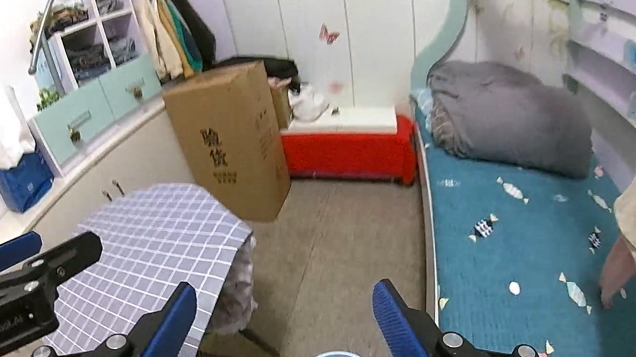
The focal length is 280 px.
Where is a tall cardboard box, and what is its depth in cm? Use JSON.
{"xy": [220, 112], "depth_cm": 124.4}
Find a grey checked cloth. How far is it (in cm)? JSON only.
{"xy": [164, 236], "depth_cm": 60.3}
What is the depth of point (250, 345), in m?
1.088
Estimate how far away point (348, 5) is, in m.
1.309
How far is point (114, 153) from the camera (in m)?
1.071
